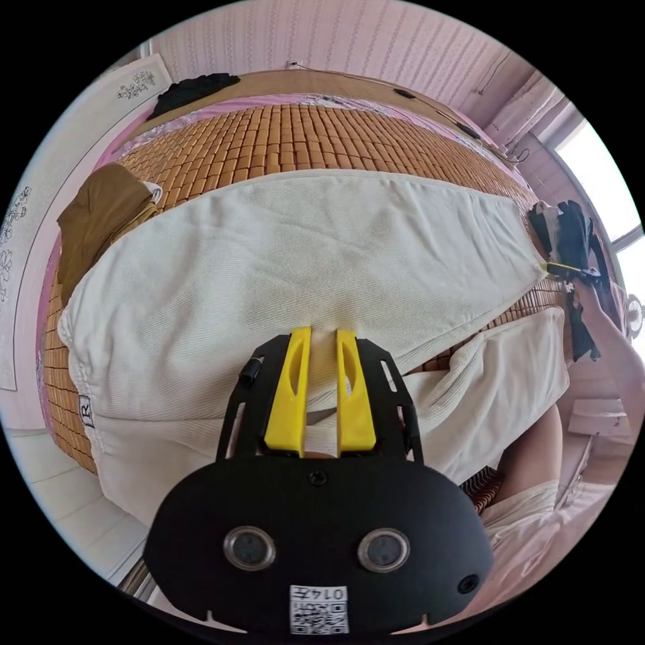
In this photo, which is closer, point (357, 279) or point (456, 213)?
point (357, 279)

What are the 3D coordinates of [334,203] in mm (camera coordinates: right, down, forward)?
(15, -167, 221)

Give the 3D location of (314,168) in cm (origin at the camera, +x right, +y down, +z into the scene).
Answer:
(-1.5, -26.7, 24.6)

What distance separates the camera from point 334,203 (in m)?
0.221

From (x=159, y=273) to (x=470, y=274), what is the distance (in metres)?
0.442

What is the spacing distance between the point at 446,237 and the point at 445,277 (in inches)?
3.14

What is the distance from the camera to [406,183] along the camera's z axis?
253mm

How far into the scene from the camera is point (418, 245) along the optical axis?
230mm

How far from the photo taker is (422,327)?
0.203m

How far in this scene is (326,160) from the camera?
25.3 cm

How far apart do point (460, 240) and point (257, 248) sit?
323 mm

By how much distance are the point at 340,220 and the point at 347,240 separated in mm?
33

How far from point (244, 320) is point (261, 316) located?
1.8cm

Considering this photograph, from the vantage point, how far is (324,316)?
187mm

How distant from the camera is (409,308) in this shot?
201 millimetres

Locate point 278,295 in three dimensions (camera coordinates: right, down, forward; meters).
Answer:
(-0.046, -0.034, 0.186)

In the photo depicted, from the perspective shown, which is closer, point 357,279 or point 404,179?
point 357,279

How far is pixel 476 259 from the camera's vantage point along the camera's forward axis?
0.835 feet

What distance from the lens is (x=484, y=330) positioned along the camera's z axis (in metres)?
0.233

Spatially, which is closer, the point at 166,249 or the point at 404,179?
the point at 166,249

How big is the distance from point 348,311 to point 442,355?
0.138 metres
